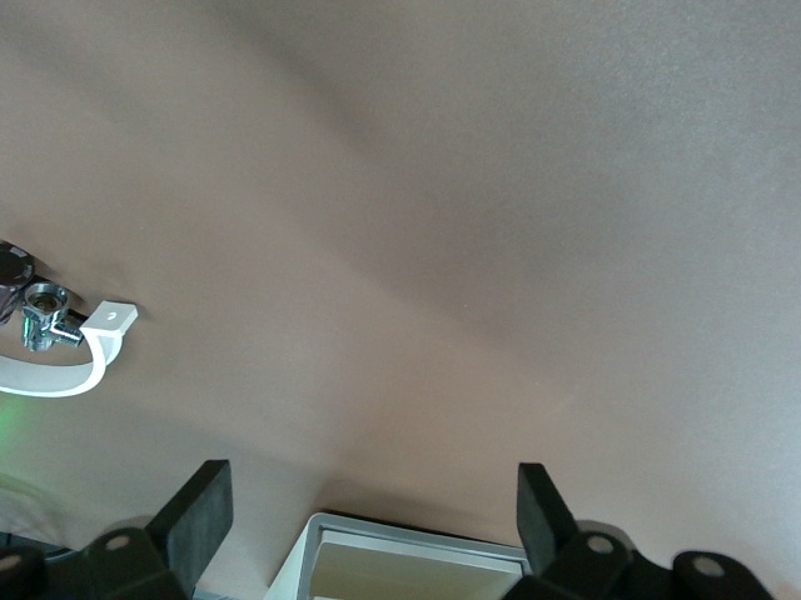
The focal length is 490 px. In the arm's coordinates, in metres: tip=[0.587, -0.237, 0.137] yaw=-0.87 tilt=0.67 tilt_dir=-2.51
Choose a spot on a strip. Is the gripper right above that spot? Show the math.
Strip: at (65, 380)
Where the gripper would land: (397, 243)
Offset right in the image ≈ -0.252 m
Offset up in the image ≈ -0.126 m
Image right, in the arm's axes = (cos(yaw), sin(yaw)) = (cos(-0.87), sin(-0.87)) = (0.645, -0.764)
Image up, in the arm's axes = (-sin(yaw), cos(yaw)) = (0.764, 0.645)
Move = offset right · image right + offset up · image up = -0.252 · (0.645, -0.764) + (-0.126) · (0.764, 0.645) = (-0.259, 0.111) m
New position = tip + move = (0.587, -0.237) + (-0.259, 0.111) = (0.328, -0.126) m
Length of the move = √((-0.259)² + 0.111²) = 0.282 m
Lined up (within 0.02 m)? 0.282 ≥ 0.02, so no
